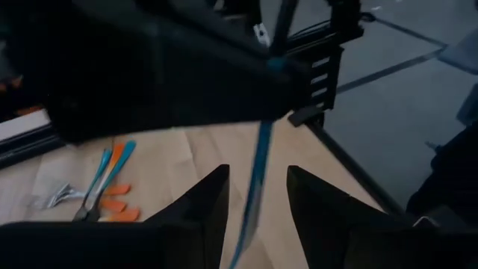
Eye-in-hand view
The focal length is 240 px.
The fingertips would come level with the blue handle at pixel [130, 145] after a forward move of 320 millimeters.
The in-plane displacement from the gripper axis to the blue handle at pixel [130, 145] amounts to 217 millimeters to the left and 113 millimeters down.
